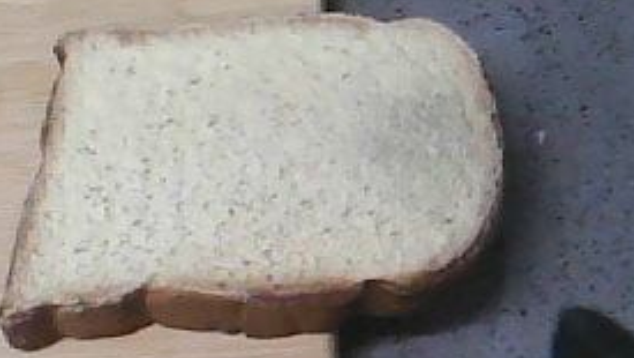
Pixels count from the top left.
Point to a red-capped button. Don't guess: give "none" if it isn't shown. none
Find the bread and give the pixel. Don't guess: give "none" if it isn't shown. (257, 176)
